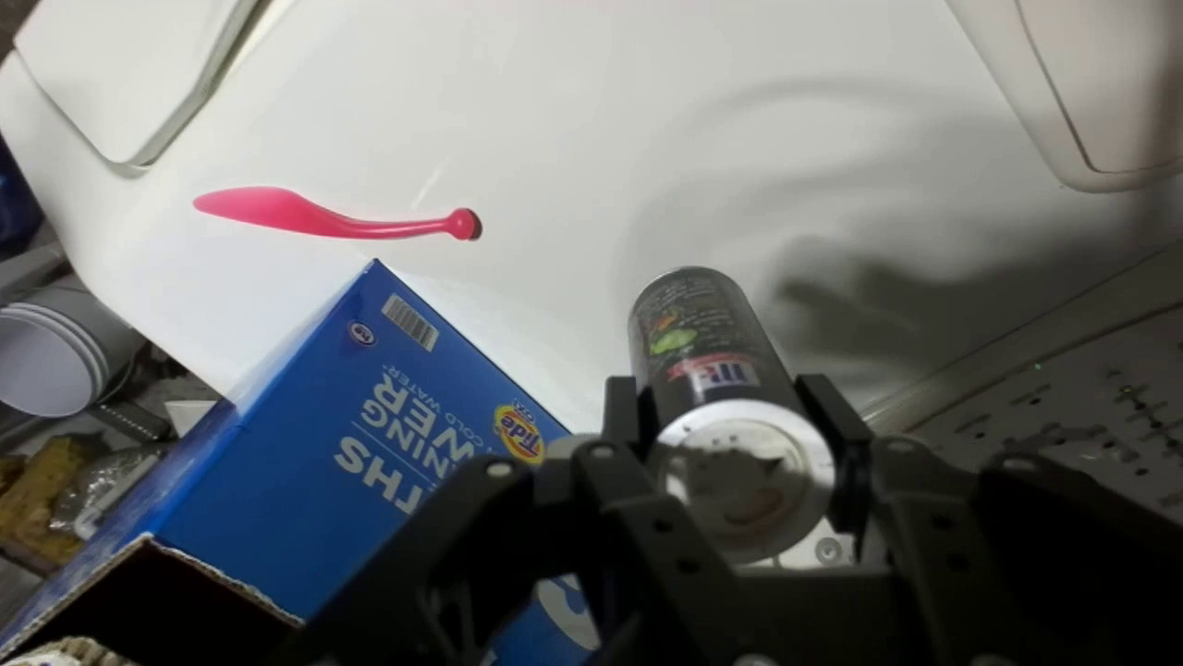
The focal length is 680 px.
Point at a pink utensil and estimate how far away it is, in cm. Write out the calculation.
Pixel: (323, 214)
Endpoints: (194, 200), (481, 232)
Span in pixels = √((481 − 194)² + (232 − 200)²) = 289 px
Physical span ≈ 19.4 cm
Distance = focal length × physical span / span in pixels = 680 × 19.4 / 289 = 45.6 cm
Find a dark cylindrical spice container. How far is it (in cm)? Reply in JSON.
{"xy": [699, 323], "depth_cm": 17.2}
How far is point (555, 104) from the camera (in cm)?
38.9
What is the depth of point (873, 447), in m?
0.129
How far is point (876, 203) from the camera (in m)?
0.404
